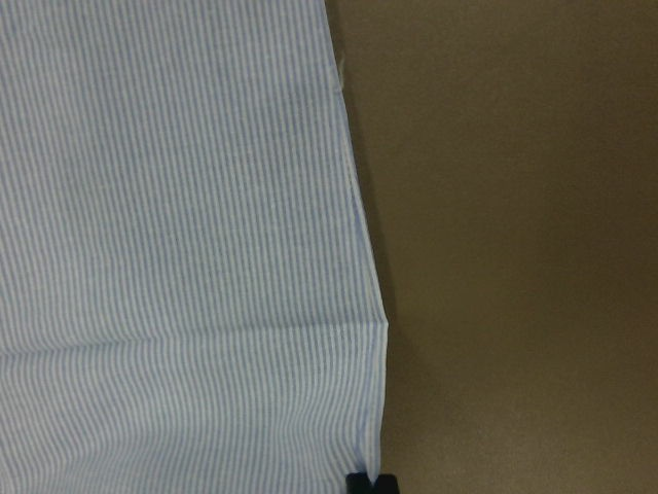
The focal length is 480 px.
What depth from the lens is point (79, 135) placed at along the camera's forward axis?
170 millimetres

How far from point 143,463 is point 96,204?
0.100m

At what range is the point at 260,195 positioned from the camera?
17.0cm

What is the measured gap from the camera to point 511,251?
0.564ft

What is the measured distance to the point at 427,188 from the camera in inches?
6.66

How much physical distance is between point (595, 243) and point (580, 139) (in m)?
0.037

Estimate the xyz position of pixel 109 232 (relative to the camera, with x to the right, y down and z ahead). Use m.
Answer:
(-0.081, -0.005, 0.175)

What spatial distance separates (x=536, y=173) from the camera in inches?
6.57

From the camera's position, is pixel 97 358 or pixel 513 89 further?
pixel 97 358

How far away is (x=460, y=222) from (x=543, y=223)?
0.029m

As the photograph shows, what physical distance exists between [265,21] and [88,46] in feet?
0.206

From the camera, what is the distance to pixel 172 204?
0.172 metres

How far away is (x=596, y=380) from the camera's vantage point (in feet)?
0.585

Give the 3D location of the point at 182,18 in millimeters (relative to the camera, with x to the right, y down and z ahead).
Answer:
(-50, -77, 162)

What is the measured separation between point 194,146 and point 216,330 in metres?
0.068

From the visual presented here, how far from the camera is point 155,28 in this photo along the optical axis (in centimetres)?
16.3

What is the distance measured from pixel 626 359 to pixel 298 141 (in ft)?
0.476

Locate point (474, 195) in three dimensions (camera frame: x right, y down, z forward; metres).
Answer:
(0.051, -0.018, 0.169)

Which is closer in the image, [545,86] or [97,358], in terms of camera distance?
[545,86]

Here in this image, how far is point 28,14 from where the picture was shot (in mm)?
163
